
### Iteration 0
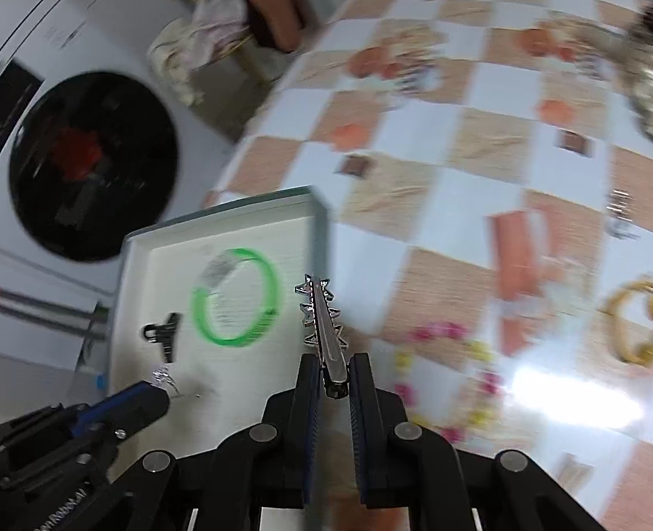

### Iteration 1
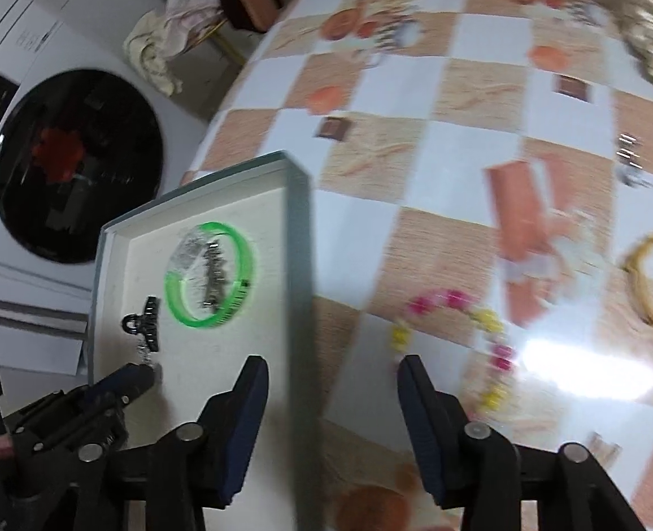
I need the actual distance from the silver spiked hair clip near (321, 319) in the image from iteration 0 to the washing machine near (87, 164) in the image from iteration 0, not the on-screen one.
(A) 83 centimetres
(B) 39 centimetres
A

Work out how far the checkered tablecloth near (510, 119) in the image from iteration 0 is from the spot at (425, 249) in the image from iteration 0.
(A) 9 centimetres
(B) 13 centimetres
B

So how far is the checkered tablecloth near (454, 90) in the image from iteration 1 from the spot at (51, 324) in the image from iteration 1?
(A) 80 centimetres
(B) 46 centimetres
A

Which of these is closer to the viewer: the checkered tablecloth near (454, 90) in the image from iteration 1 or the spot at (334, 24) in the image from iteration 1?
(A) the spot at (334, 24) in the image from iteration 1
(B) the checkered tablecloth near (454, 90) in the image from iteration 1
B

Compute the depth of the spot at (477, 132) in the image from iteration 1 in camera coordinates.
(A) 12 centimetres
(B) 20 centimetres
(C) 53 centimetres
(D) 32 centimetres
B

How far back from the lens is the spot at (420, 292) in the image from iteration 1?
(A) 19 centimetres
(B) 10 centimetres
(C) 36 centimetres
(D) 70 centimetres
A

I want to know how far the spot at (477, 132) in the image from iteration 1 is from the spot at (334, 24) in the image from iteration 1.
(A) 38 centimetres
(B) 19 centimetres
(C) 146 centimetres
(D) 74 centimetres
B

